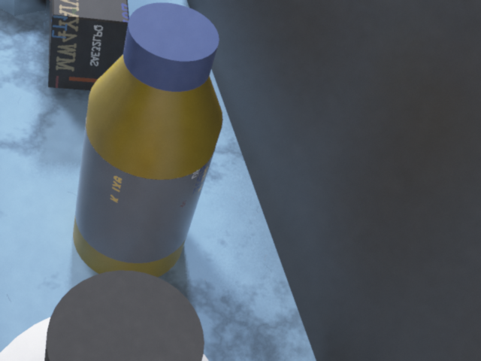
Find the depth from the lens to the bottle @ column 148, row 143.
9.2 inches
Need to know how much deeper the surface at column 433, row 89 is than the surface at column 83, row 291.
2.9 inches
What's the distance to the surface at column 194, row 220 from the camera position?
12.7 inches
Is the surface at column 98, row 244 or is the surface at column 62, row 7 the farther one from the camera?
The surface at column 62, row 7
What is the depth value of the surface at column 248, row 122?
13.8 inches
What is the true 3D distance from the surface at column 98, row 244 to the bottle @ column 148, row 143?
2.5 inches
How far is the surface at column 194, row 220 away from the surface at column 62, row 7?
4.7 inches
